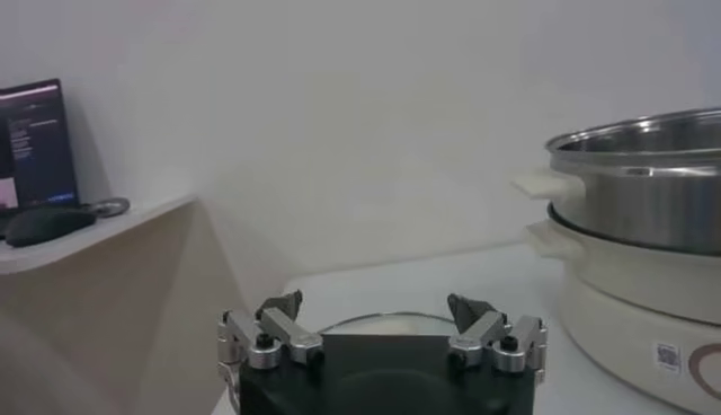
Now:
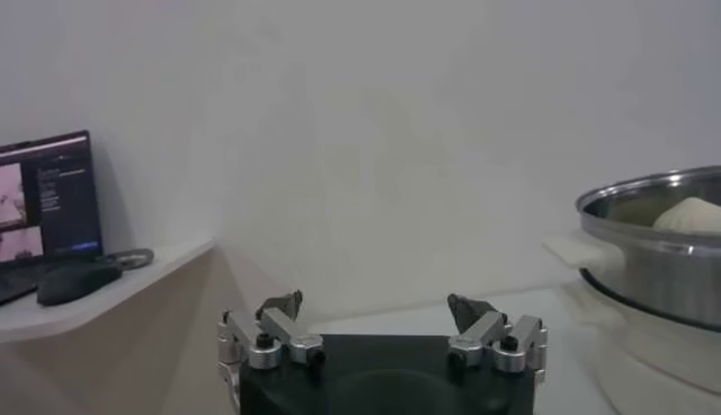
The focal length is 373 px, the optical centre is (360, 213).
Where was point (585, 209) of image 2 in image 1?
[556, 149]
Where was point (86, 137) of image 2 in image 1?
[57, 85]
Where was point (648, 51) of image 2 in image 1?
[633, 1]
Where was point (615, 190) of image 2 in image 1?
[587, 135]
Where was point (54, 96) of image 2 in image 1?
[20, 41]
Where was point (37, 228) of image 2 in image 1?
[10, 179]
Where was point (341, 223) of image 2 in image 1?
[321, 177]
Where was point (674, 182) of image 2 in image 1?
[645, 127]
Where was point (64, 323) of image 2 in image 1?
[33, 259]
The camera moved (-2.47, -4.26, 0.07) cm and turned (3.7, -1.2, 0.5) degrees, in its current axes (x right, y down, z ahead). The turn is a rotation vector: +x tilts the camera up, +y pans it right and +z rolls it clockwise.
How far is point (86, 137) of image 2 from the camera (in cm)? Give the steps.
Same point in image 1: (57, 85)
Lens distortion: small
Without the rotation = (57, 85) rotated by (-3.7, 1.2, -0.5) degrees = (74, 116)
Shift in y = 116 - 137 = -21 px
Pixels from centre = 116 - 213 = -97 px
Depth = (focal length * move down - pixels from centre * move ahead) / shift = (373 * (-4.26) - (-97) * 0.07) / (-21) = (-1588.98 - (-6.79)) / (-21) = -1582.19 / (-21) = 75.3 cm
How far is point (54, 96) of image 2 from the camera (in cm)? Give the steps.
Same point in image 1: (20, 41)
Lens distortion: small
Without the rotation = (20, 41) rotated by (-3.7, 1.2, -0.5) degrees = (41, 75)
Shift in y = 75 - 96 = -21 px
Pixels from centre = 75 - 213 = -138 px
Depth = (focal length * move down - pixels from centre * move ahead) / shift = (373 * (-4.26) - (-138) * 0.07) / (-21) = (-1588.98 - (-9.66)) / (-21) = -1579.32 / (-21) = 75.2 cm
